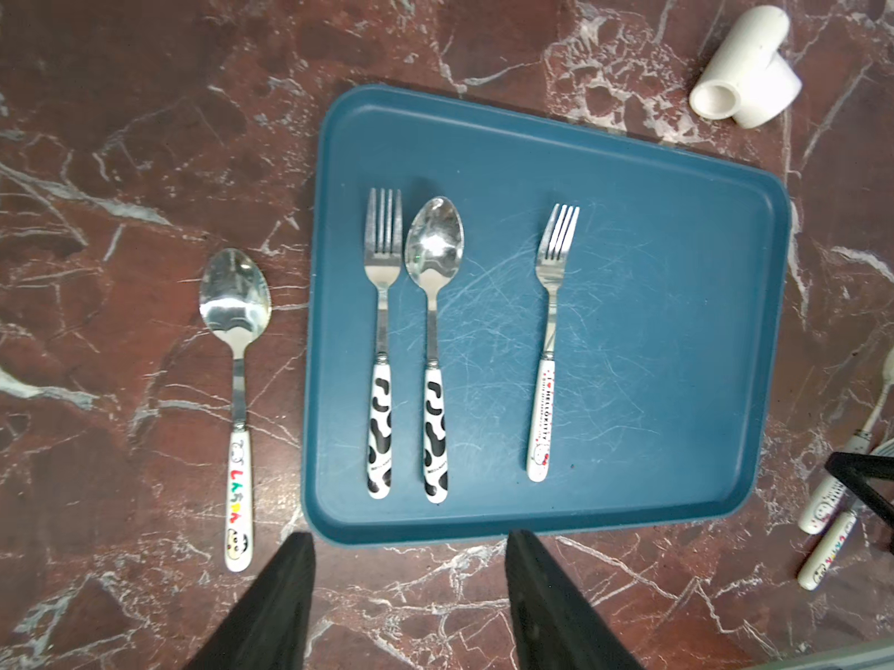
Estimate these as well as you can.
For a viewer looking at a mirror reflection of this photo, which item sits on the left-hand side, the kitty fork located at (550,341) or the cow fork located at (380,349)?
a) the cow fork
b) the kitty fork
b) the kitty fork
Along the image's horizontal, which way should someone push the kitty fork located at (550,341) to move it toward the cow fork located at (380,349), right or left?
a) right
b) left
b) left
